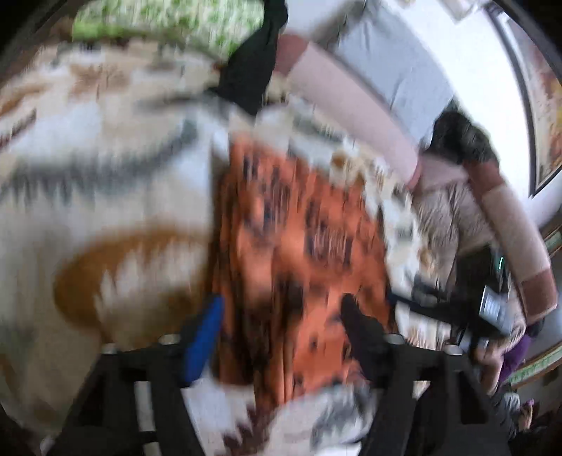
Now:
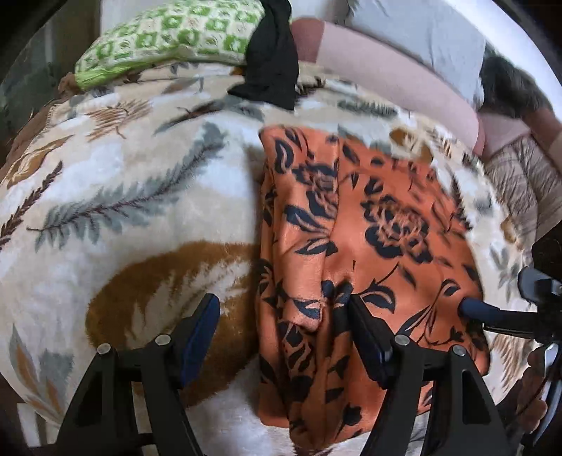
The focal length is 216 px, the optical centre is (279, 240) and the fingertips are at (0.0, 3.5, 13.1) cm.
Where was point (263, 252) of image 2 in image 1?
[221, 244]
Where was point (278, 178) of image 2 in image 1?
[242, 188]
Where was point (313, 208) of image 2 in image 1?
[267, 218]
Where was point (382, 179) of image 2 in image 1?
[320, 199]
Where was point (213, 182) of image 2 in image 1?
[182, 172]
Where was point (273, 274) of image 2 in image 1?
[231, 264]
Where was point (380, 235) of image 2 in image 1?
[315, 246]
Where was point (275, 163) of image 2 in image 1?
[242, 175]
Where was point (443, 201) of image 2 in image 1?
[367, 224]
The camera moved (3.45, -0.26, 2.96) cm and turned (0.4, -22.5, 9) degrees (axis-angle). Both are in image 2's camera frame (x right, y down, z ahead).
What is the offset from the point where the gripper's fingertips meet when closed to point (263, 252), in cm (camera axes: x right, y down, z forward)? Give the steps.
In image 1: (221, 244)
Lens distortion: small
Corrected for the turn = (221, 244) rotated by (-0.4, 22.5, -9) degrees = (308, 248)
Parallax in x = 308 - 263 = 45 px
Pixels from centre = 308 - 279 = 29 px
Depth = (focal length * move right - pixels from centre * move ahead) / parallax = (216 * 3.45 - 29 * 2.96) / 45 = (745.2 - 85.84) / 45 = 659.36 / 45 = 14.7 cm
Right of the camera = (x - centre x) * depth / focal length = (263 - 279) * 14.7 / 216 = -1.1 cm
Down from the camera = (y - centre y) * depth / focal length = (252 - 240) * 14.7 / 216 = 0.8 cm
Offset = (right, down, depth) - fingertips = (-1.1, 0.8, 14.7) - (0.0, 3.5, 13.1) = (-1.1, -2.7, 1.6) cm
Between the fingers? no
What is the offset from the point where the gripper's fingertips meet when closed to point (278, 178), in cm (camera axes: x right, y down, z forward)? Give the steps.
In image 1: (242, 188)
Lens distortion: small
Corrected for the turn = (242, 188) rotated by (-0.4, 22.5, -9) degrees = (320, 189)
Parallax in x = 320 - 278 = 42 px
Pixels from centre = 320 - 279 = 41 px
Depth = (focal length * move right - pixels from centre * move ahead) / parallax = (216 * 3.45 - 41 * 2.96) / 42 = (745.2 - 121.36) / 42 = 623.84 / 42 = 14.9 cm
Right of the camera = (x - centre x) * depth / focal length = (278 - 279) * 14.9 / 216 = -0.1 cm
Down from the camera = (y - centre y) * depth / focal length = (178 - 240) * 14.9 / 216 = -4.3 cm
Offset = (right, down, depth) - fingertips = (-0.1, -4.3, 14.9) - (0.0, 3.5, 13.1) = (-0.1, -7.8, 1.8) cm
Between the fingers? no
